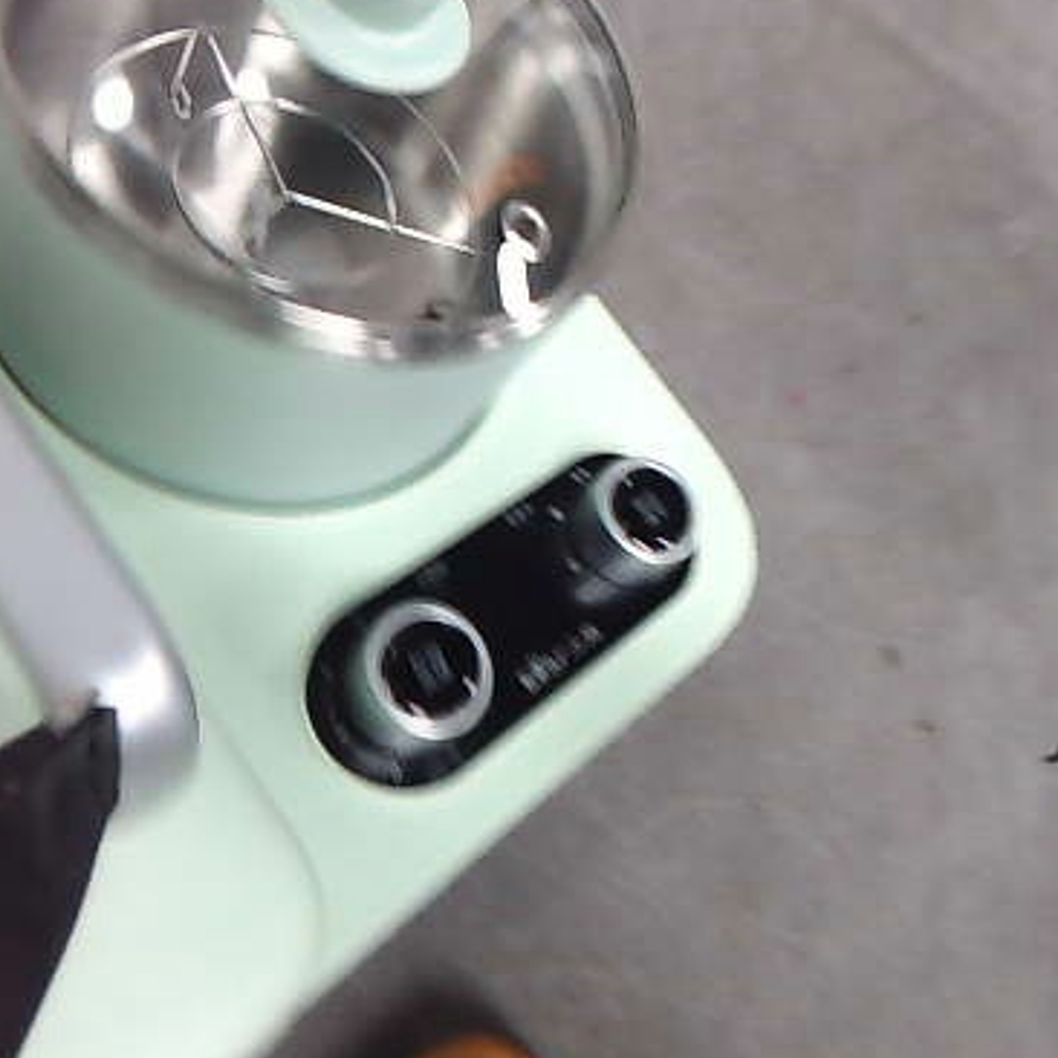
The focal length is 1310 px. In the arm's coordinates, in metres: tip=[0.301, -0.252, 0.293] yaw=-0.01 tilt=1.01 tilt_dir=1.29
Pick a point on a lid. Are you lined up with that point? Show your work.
Lid: pixel (307, 65)
Spot straight below the gripper: (250, 1048)
Offset right in the image: about -0.028 m (measured parallel to the ground, though from here the point appears right of the landing spot)
Offset up in the image: about 0.199 m
Image right, in the arm's axes = (cos(yaw), sin(yaw)) = (cos(-0.01), sin(-0.01)) = (1.000, -0.010)
Image up, in the arm's axes = (-sin(yaw), cos(yaw)) = (0.010, 1.000)
Move = offset right * image right + offset up * image up = -0.028 * (1.000, -0.010) + 0.199 * (0.010, 1.000) = (-0.026, 0.199) m
Goal = tip + move = (0.301, -0.252) + (-0.026, 0.199) = (0.275, -0.053) m
Distance to move = sqrt((-0.026)^2 + 0.199^2) = 0.201 m
Lined up (within 0.02 m)? 0.201 >= 0.02, so no
